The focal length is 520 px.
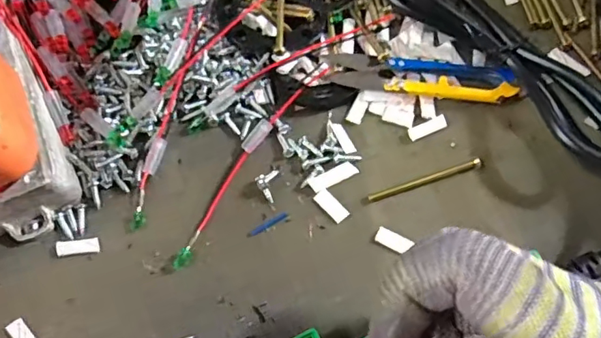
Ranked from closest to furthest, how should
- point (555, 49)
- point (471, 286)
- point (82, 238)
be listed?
point (471, 286) < point (82, 238) < point (555, 49)

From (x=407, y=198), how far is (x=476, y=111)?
6.1 centimetres

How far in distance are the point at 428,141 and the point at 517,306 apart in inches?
5.10

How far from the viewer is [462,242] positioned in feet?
0.517

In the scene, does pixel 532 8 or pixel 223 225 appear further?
pixel 532 8

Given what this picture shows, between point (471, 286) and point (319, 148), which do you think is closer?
point (471, 286)

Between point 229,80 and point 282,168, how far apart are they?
5.5 centimetres

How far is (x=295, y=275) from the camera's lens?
24.3cm

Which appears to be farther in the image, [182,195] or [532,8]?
[532,8]

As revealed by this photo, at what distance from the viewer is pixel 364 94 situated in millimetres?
272

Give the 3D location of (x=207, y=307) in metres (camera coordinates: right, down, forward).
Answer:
(-0.043, 0.063, 0.239)

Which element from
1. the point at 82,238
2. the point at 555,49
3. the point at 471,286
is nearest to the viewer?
the point at 471,286

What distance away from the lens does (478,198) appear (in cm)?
25.3

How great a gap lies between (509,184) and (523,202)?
0.035 feet

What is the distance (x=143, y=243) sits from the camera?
250mm

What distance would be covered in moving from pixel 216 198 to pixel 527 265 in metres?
0.153

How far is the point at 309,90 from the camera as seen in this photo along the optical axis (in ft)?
0.883

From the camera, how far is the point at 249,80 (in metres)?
0.272

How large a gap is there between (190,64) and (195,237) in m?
0.090

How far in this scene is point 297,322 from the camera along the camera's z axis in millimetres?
235

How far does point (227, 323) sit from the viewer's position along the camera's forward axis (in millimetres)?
235

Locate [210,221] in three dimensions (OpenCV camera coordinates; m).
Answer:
(-0.044, 0.026, 0.254)

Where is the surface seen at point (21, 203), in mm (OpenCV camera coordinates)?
(-124, 16, 232)
